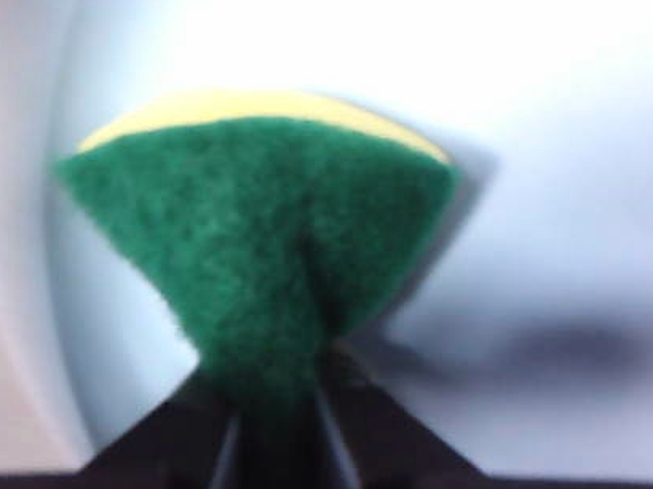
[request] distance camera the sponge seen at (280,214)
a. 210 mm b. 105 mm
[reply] b.
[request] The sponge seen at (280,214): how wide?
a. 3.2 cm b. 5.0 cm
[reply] b.
